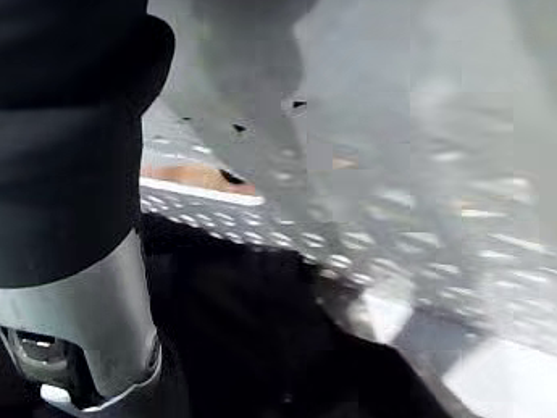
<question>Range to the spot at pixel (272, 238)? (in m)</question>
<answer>0.224</answer>
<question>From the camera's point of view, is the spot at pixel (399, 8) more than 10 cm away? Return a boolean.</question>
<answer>False</answer>
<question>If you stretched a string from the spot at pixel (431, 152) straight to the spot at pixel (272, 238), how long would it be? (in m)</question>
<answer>0.125</answer>
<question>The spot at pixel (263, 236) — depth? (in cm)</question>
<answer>22.6</answer>
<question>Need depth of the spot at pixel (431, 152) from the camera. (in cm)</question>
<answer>10.7</answer>
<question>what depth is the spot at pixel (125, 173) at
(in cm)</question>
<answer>7.0</answer>
